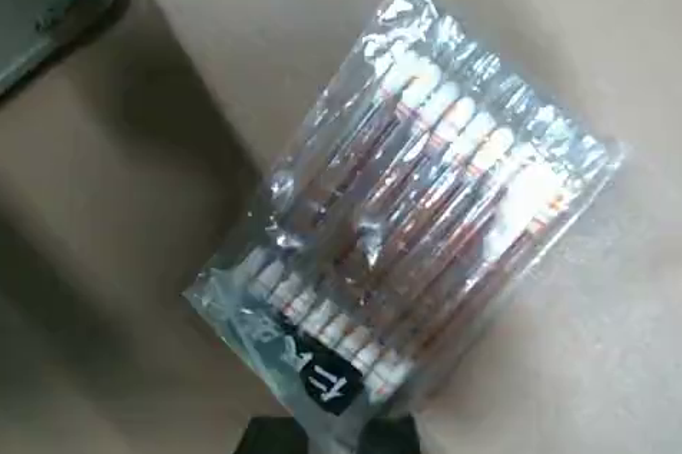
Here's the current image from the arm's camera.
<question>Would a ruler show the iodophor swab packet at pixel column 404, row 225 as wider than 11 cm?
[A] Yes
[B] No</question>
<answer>[B] No</answer>
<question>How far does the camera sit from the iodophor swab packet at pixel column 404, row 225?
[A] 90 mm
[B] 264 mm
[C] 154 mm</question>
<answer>[C] 154 mm</answer>
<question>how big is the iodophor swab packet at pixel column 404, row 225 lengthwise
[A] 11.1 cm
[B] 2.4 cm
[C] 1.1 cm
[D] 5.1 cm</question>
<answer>[A] 11.1 cm</answer>
